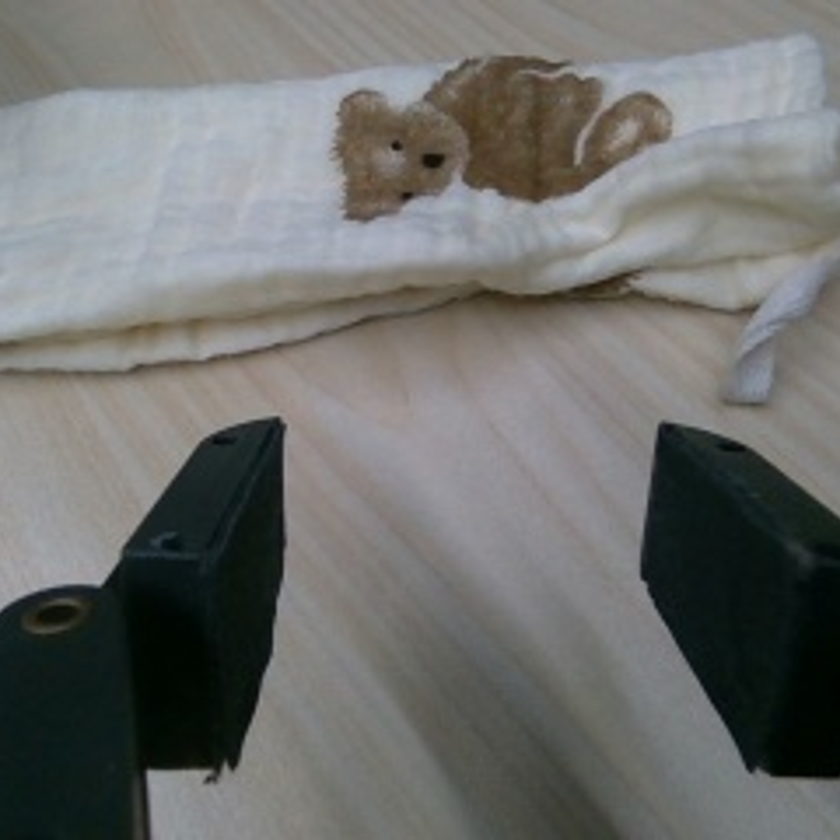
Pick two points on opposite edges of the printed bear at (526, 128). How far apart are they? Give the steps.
True size ≈ 7.4 cm
Edge pixels: (336, 148), (670, 113)
Size in pixels = √((670 - 336)² + (148 - 113)²) = 336 px
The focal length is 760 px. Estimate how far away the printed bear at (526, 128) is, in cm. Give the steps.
Distance = focal length × true size / size in pixels = 760 × 7.4 / 336 = 16.7 cm
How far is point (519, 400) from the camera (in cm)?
15.3
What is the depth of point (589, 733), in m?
0.121
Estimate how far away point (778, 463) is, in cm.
14.1
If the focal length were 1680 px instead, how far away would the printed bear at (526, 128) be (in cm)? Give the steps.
Distance = focal length × true size / size in pixels = 1680 × 7.4 / 336 = 37.0 cm
